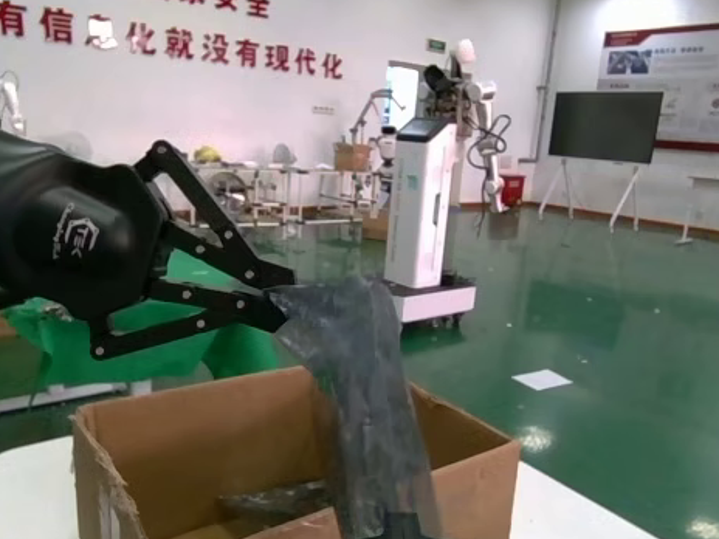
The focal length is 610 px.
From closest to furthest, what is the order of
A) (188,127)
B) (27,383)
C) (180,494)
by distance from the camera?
(180,494) < (27,383) < (188,127)

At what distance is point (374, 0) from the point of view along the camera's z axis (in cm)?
643.5

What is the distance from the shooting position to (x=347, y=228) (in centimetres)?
616.3

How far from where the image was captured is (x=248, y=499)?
0.62 metres

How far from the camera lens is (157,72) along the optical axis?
18.444 ft

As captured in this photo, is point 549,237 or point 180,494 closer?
point 180,494

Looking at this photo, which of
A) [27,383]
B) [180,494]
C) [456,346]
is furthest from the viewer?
[456,346]

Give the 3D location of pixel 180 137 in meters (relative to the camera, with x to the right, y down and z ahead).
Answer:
(-1.680, -1.239, 5.795)

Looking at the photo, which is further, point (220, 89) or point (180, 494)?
point (220, 89)

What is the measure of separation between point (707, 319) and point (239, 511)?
409.6cm

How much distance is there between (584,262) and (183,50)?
4115 mm

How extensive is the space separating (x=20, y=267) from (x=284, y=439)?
0.42m

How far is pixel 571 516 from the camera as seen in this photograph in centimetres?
67.3

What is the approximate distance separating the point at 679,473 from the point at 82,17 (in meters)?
5.53

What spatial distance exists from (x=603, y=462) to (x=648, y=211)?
5221 mm

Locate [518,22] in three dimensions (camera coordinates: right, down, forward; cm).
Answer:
(187.9, -291.7, 731.1)

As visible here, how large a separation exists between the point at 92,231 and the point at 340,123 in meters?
6.38

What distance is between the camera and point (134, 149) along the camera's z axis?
18.508ft

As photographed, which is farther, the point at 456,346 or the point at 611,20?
the point at 611,20

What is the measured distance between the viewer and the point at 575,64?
23.355 feet

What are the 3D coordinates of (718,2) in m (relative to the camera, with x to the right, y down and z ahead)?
(3.582, -2.667, 6.130)

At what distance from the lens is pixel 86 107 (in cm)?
542.1

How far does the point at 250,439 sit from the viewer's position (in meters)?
0.63
